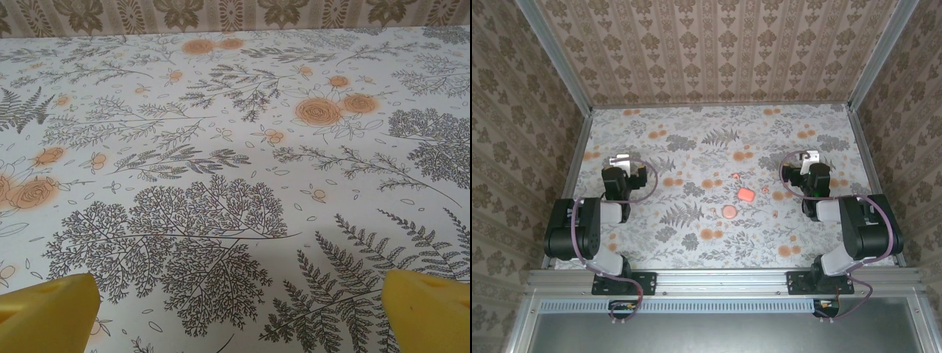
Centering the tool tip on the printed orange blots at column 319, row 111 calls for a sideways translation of 7.6 cm to the right.
